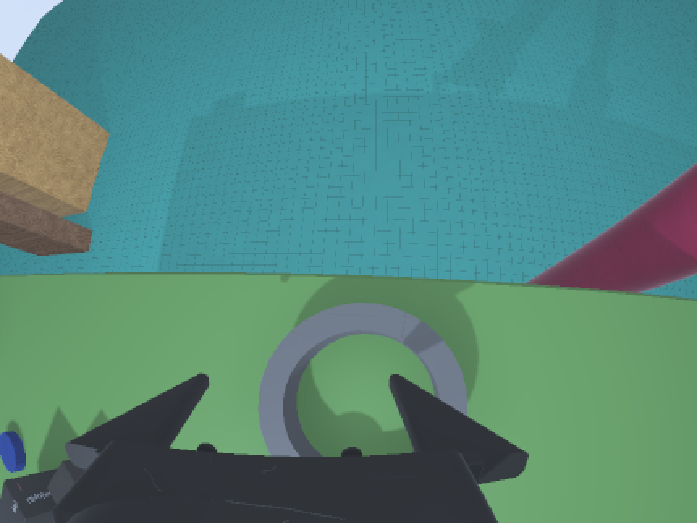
Q1. what depth is the surface at (371,227) at
(in cm) Just the number.
A1. 110.4

Q2. Verify: the cap located at (12,450) has smaller depth from the camera than the box located at (26,514). (Y/N)
A2. N

Q3. Is the surface at (380,227) or is the surface at (144,140) the farther one from the camera?
A3. surface at (144,140)

